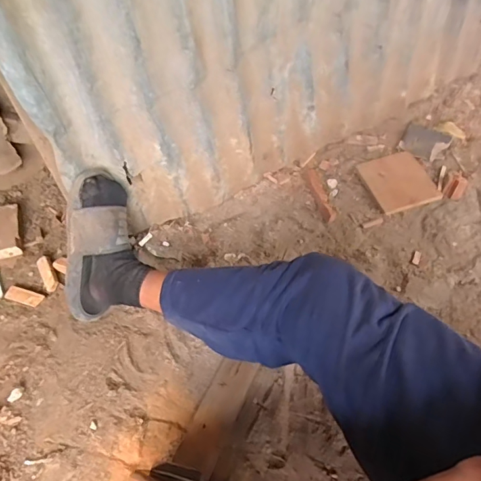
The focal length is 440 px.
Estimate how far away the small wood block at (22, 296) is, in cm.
84.1
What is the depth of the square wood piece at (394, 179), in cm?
91.7
